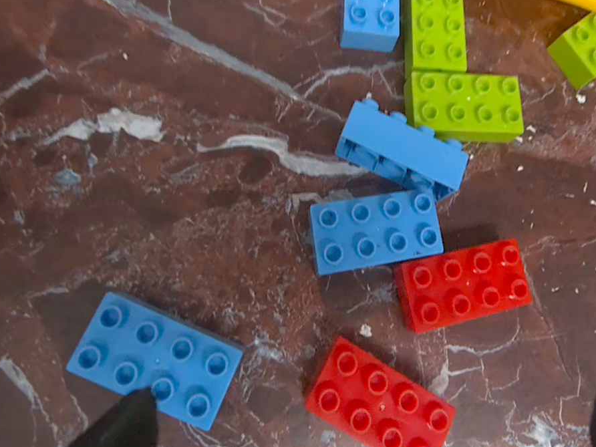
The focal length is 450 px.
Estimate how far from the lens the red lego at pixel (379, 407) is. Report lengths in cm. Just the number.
21.4
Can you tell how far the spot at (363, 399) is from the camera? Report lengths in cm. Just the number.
21.4
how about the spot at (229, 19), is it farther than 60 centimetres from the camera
no
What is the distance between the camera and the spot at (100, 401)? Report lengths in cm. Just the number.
23.0
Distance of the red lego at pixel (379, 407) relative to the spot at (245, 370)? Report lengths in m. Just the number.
0.065
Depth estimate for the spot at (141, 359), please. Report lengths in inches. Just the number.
8.4
